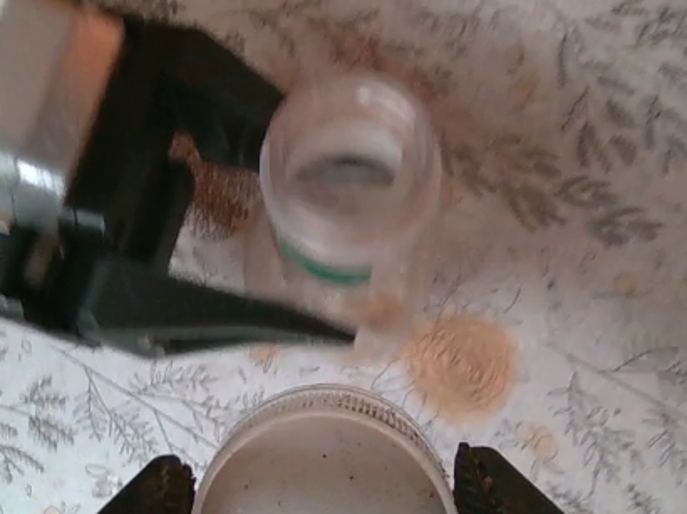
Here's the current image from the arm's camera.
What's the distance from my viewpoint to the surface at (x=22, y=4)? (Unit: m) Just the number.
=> 0.127
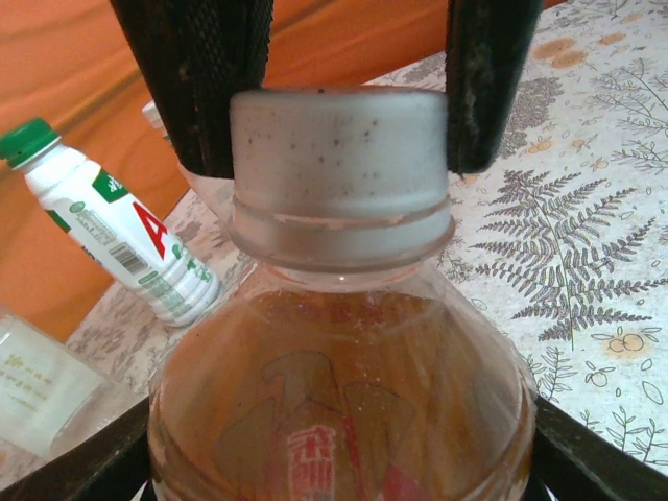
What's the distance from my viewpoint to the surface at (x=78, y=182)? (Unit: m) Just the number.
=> 0.301
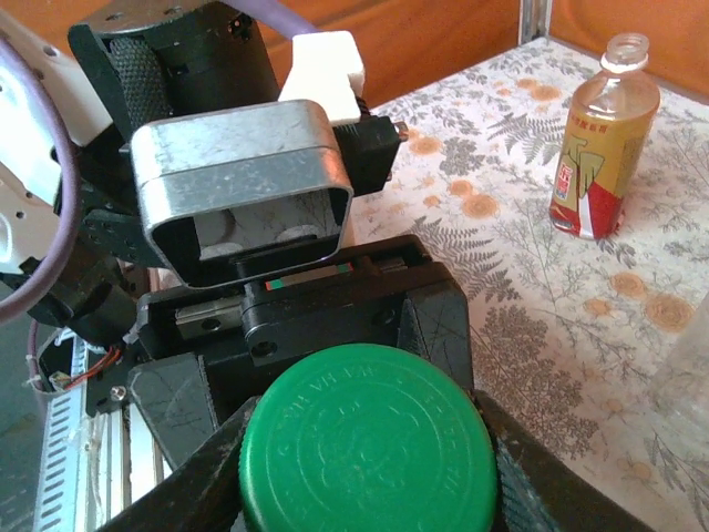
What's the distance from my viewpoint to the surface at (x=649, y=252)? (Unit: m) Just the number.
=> 0.410
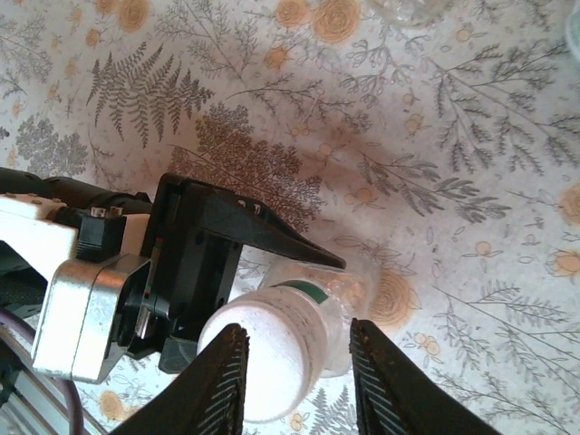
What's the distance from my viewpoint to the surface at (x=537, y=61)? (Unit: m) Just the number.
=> 0.228
